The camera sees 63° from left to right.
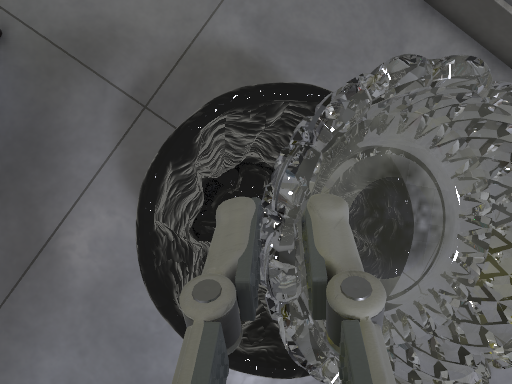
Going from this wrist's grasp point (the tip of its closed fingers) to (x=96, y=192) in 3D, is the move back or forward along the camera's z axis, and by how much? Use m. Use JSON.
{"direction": "forward", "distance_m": 0.517}

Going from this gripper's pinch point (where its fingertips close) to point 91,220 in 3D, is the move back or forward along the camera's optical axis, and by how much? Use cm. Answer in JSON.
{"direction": "forward", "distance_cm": 51.5}

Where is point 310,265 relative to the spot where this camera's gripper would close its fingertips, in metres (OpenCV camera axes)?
(0.006, 0.004, -0.019)

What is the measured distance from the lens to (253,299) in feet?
0.339

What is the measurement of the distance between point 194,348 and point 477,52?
32.07 inches

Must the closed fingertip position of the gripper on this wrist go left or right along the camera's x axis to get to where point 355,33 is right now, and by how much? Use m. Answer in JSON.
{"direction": "right", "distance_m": 0.160}

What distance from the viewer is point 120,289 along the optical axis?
2.088 feet

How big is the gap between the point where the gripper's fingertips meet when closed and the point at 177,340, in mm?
583

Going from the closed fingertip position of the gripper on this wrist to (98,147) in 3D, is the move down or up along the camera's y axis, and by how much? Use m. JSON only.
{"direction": "up", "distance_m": 0.082}

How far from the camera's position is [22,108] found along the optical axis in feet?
2.052

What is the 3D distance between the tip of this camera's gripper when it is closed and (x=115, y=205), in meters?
0.566

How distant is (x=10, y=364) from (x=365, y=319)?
686 millimetres

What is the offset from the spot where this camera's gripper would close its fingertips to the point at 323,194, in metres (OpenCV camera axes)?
(0.012, -0.013, 0.002)

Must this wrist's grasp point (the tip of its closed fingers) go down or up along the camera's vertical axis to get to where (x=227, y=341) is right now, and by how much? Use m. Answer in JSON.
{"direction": "down", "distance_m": 0.021}

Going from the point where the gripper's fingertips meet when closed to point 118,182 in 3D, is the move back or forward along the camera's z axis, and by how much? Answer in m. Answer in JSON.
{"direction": "forward", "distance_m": 0.522}

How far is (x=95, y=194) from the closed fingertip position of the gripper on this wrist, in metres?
0.575

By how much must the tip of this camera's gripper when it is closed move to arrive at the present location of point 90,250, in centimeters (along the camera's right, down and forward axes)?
(-25.7, 7.5, 51.3)

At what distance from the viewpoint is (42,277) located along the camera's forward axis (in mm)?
621

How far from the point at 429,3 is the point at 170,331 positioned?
27.39 inches

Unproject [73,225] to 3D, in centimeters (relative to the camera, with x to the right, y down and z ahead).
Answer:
(-27.5, 5.0, 63.0)
